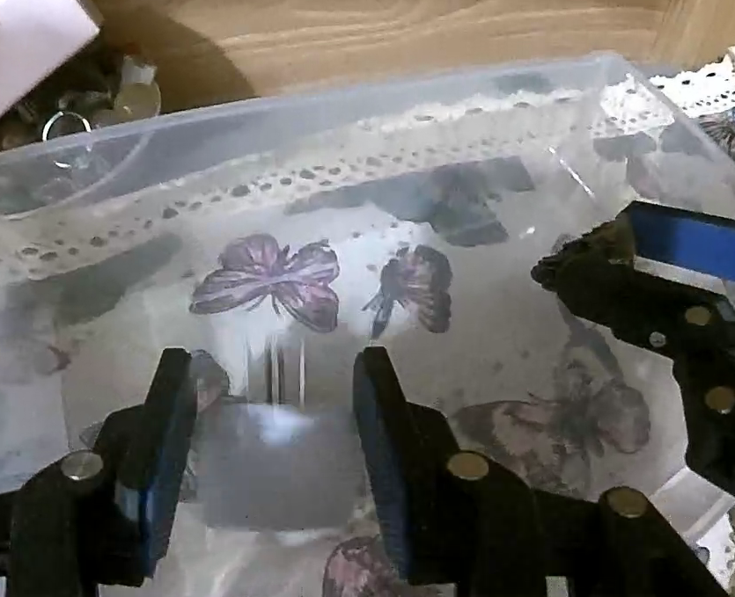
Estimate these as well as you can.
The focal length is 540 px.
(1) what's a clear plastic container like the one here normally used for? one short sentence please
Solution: it's normally used for storing or holding things.
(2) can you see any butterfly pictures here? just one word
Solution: yes
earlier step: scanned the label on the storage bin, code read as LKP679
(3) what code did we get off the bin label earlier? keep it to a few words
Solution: LKP679
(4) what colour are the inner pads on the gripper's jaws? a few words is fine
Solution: dark blue
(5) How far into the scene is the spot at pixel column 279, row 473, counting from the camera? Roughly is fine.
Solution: I'd estimate 0.16 m.
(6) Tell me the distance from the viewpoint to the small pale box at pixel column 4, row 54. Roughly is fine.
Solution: About 0.14 m from the camera.
